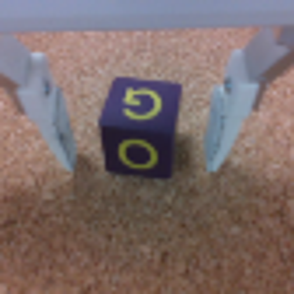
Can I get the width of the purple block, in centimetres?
Somewhere near 3.1 cm.
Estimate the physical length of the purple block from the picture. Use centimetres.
I'd put the purple block at 4.4 cm.
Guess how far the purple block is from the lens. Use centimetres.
It's about 16.3 cm away.
